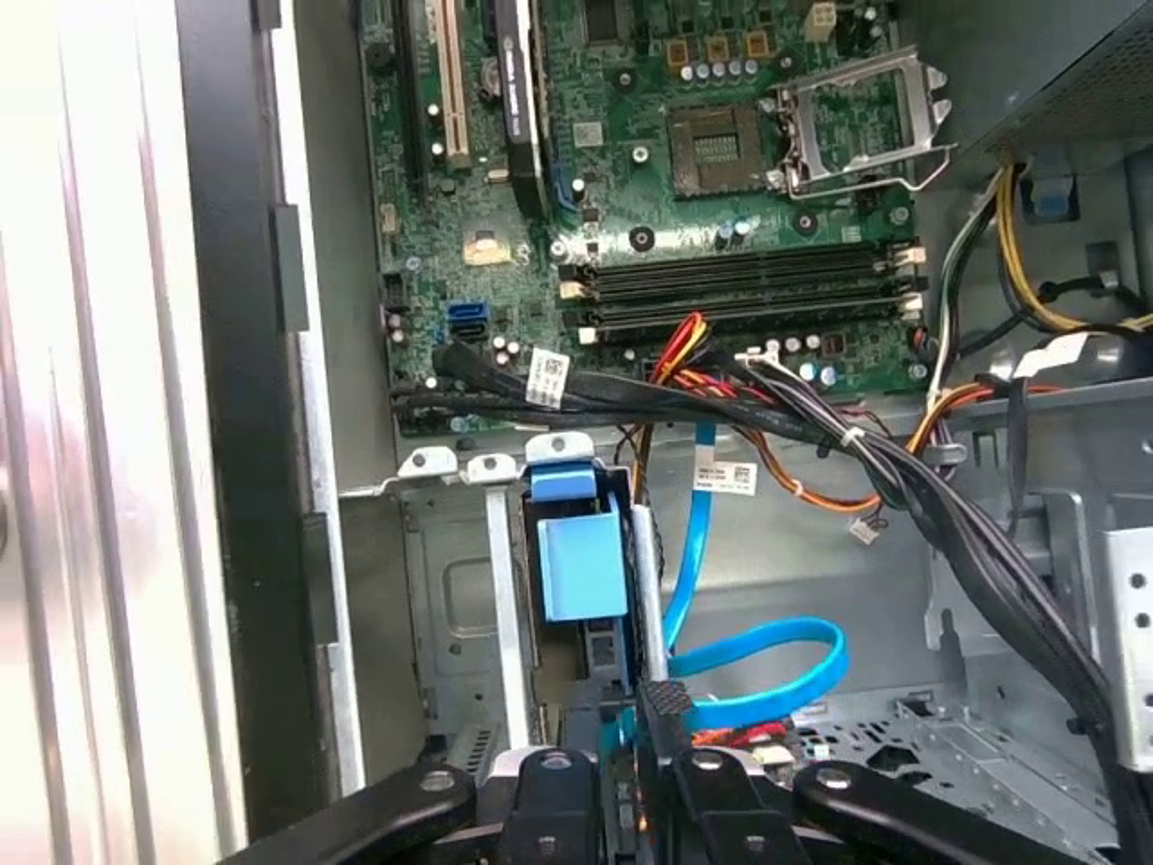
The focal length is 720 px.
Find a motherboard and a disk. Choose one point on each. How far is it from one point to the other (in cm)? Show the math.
Motherboard: pixel (685, 163), depth ≈ 32.6 cm
Disk: pixel (582, 563), depth ≈ 18.4 cm
Offset across the image ≈ 16.6 cm
Depth offset = 32.6 - 18.4 = 14.2 cm
Straight-line distance = sqrt(offset across the image^2 + depth offset^2) = sqrt(16.6^2 + 14.2^2) = 21.8 cm
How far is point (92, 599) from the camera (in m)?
0.343
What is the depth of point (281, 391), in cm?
16.9
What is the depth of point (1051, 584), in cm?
32.9
